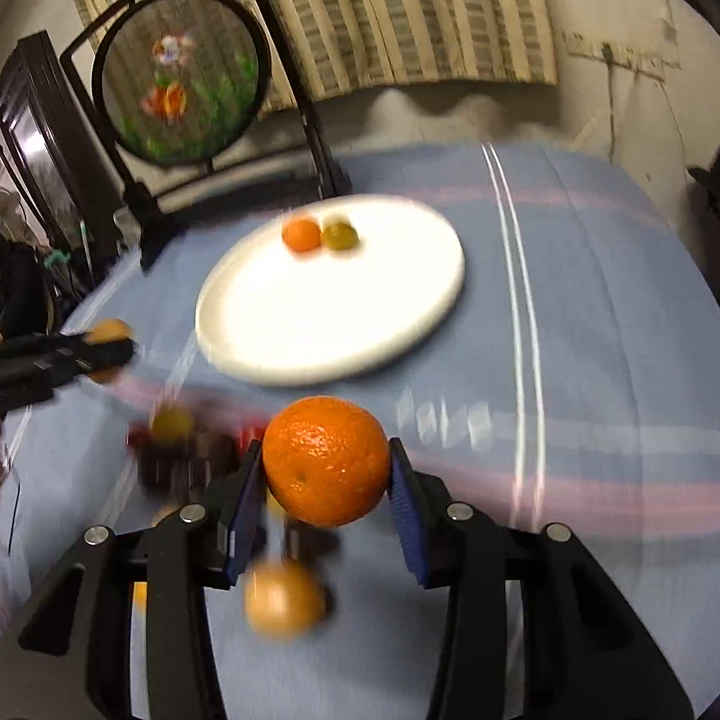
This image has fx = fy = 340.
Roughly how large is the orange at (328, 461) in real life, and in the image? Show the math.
Physical size ≈ 4.0 cm
Edges: (263, 461), (389, 461)
Apparent size = 389 - 263 = 126 px
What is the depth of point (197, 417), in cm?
27.5
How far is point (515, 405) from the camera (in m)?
0.19
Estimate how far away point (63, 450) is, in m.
0.30
